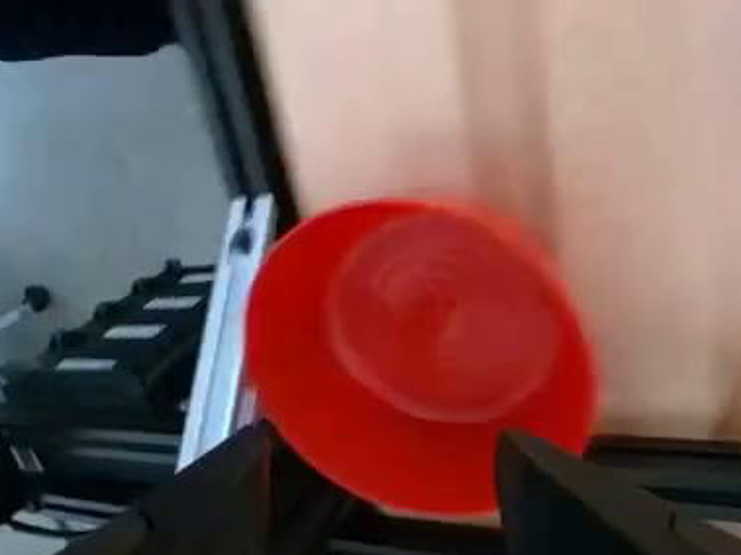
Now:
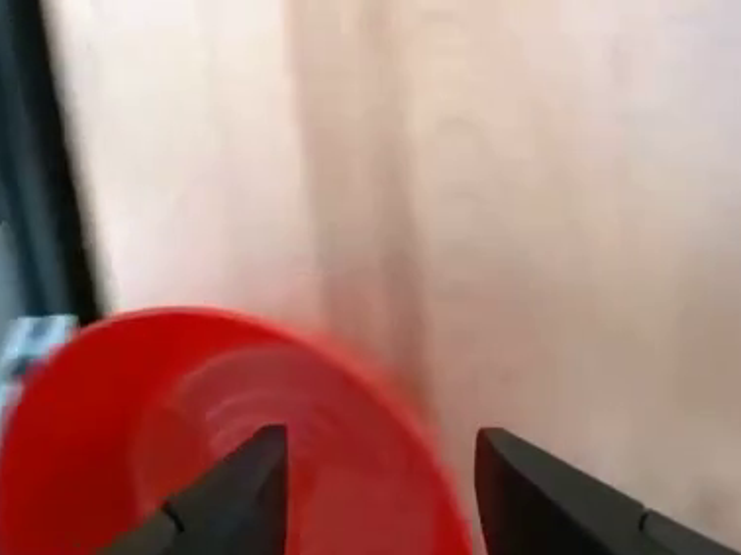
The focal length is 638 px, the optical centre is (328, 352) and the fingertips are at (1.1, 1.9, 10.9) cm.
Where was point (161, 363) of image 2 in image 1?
[345, 241]
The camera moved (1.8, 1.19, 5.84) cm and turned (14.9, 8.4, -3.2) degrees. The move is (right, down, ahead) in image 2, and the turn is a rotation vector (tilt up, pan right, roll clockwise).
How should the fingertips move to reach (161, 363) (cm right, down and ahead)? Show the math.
Match in image 1: (345, 241)
Lens distortion: small
With the camera's turn undone = (345, 241) rotated by (-14.9, -8.4, 3.2) degrees = (252, 407)
Shift in x = 252 - 161 = 91 px
Pixels from centre = 252 - 328 = -76 px
Depth = (focal length * move right - pixels from centre * move ahead) / shift = (638 * 1.8 - (-76) * 5.84) / 91 = (1148.4 - (-443.84)) / 91 = 1592.24 / 91 = 17.5 cm
Right of the camera = (x - centre x) * depth / focal length = (161 - 328) * 17.5 / 638 = -4.6 cm
Down from the camera = (y - centre y) * depth / focal length = (363 - 352) * 17.5 / 638 = 0.3 cm
Offset = (right, down, depth) - fingertips = (-4.6, 0.3, 17.5) - (1.1, 1.9, 10.9) = (-5.7, -1.6, 6.6) cm
Is that point where the fingertips would close? no
